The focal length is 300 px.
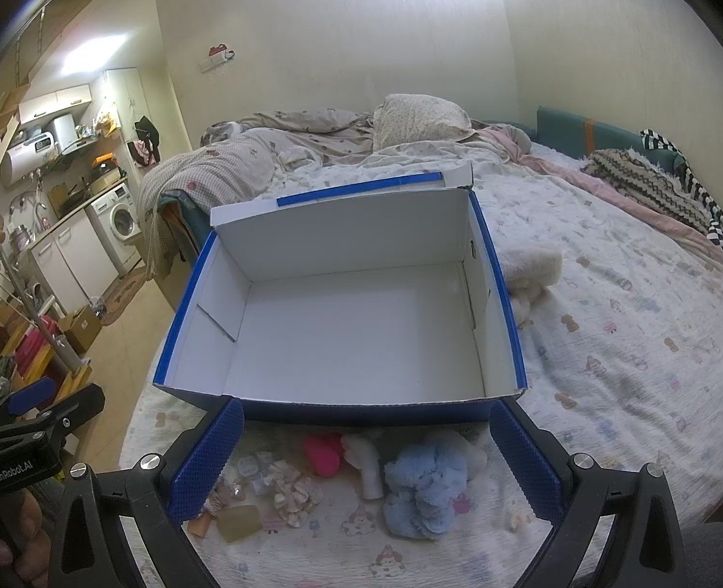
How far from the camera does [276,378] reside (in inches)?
13.61

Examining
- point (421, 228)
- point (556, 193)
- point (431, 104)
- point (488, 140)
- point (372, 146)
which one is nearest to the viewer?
point (421, 228)

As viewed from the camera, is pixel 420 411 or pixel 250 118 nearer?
pixel 420 411

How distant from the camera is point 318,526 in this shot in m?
0.20

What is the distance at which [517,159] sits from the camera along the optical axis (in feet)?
3.07

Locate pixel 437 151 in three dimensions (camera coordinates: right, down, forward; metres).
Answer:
(0.279, -0.539, 1.000)

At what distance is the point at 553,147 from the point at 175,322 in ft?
5.33

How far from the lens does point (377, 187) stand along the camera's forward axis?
550mm

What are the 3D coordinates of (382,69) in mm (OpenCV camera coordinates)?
(108, -1302, 1344)

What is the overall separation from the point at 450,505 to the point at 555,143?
1.57 meters

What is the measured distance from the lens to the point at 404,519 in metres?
0.19

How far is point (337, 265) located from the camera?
417 millimetres

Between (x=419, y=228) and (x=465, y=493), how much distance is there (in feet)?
0.98

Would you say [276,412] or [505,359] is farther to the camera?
[276,412]

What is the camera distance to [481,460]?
0.731 feet

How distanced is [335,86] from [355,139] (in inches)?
16.82

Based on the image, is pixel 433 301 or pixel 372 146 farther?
pixel 372 146

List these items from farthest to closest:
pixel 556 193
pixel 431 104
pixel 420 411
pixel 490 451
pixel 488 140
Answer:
pixel 431 104 → pixel 488 140 → pixel 556 193 → pixel 490 451 → pixel 420 411

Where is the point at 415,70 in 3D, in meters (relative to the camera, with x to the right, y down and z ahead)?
(0.300, -1.312, 1.342)

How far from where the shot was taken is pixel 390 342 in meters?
0.35

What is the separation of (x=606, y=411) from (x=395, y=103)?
1.30 m

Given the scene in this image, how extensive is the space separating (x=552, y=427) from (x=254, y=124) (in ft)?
5.84

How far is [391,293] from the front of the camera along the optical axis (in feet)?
1.27
